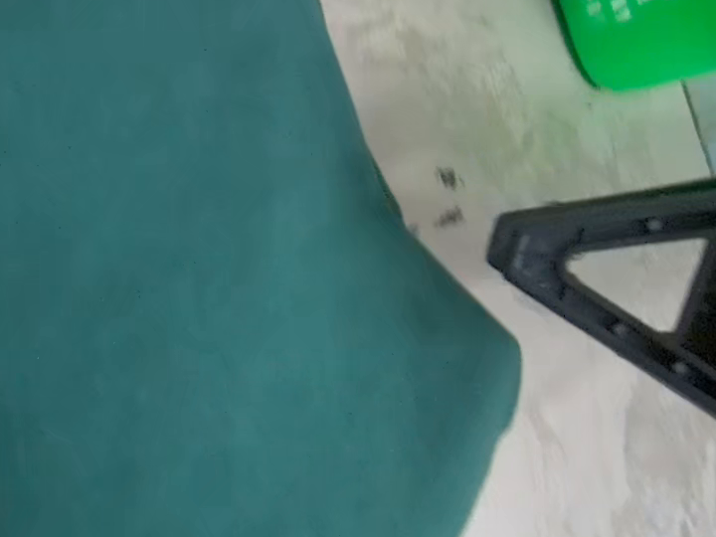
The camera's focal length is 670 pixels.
Of the point at (541, 99) and the point at (357, 190), is the latter farther from the camera? Write 1 for yes and 0 for no.

0

What distance is the point at (469, 530) from the camera at? Use m. A rough figure will do. Tell me briefly.

Roughly 0.27 m.

How far apart, point to point, are the point at (423, 47) and the point at (469, 530)? Use m. A rough figure will do. Tell me briefly.

Close to 0.20 m.

